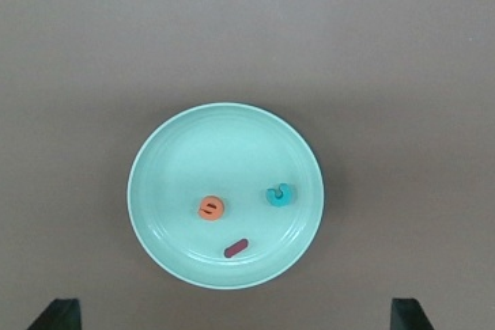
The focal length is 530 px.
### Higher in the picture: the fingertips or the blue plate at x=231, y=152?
The blue plate at x=231, y=152 is higher in the picture.

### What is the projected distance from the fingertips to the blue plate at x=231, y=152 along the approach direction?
Around 380 millimeters to go.

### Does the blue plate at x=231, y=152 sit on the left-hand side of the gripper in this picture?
yes

